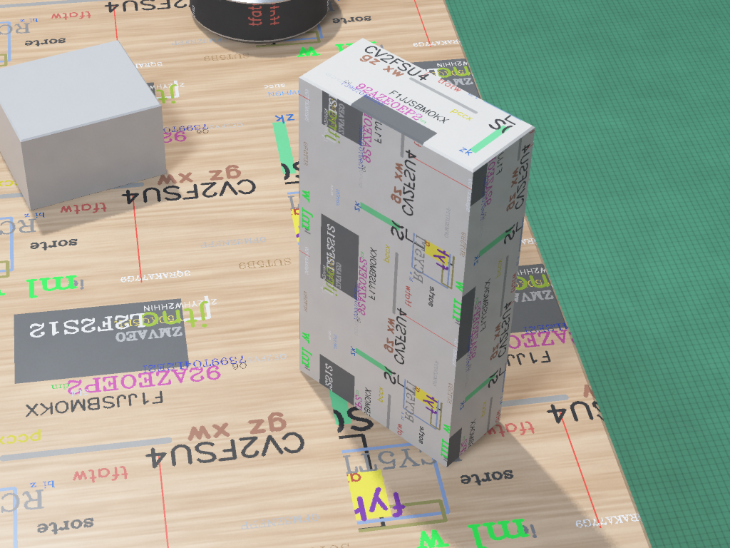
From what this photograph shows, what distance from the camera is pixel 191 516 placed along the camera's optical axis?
0.688 meters

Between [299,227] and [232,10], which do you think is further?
[232,10]

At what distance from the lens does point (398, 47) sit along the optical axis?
37.58 inches

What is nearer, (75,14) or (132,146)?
(132,146)

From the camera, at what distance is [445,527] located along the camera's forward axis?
687 millimetres

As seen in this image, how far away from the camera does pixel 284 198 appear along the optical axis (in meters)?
0.848

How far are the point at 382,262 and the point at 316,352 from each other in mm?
86

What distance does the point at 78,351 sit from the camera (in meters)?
0.759

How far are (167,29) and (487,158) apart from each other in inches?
16.02

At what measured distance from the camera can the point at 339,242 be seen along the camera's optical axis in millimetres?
680

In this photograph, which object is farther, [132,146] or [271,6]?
[271,6]

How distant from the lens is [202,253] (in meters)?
0.813

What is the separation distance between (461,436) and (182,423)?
127mm

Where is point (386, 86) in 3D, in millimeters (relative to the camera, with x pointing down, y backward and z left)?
(-74, -637, -9)

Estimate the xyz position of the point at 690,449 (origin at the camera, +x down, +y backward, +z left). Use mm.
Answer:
(207, -1902, -385)

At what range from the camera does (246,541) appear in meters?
0.678

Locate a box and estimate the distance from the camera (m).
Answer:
(408, 245), 0.648 m

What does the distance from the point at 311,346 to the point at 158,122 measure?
17.1 cm
